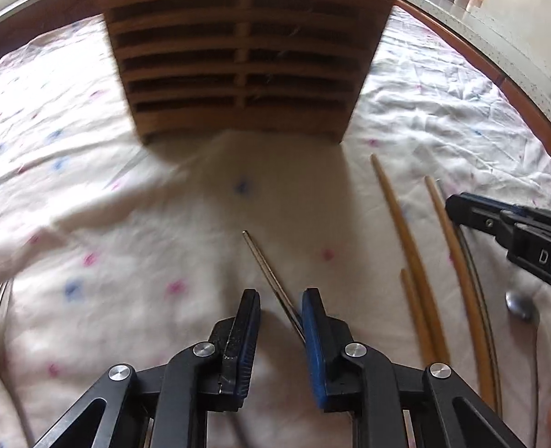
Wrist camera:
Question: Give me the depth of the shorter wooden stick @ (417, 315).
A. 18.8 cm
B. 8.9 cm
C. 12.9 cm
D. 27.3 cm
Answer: C. 12.9 cm

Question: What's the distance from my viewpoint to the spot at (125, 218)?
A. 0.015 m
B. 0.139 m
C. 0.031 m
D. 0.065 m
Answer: B. 0.139 m

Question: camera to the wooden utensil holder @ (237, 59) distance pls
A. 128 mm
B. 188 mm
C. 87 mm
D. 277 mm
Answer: A. 128 mm

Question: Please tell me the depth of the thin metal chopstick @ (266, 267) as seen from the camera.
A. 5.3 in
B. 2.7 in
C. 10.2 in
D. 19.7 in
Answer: A. 5.3 in

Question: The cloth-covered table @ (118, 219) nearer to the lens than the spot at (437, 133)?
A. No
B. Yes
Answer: B. Yes

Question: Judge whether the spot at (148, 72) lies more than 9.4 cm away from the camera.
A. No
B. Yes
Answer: B. Yes

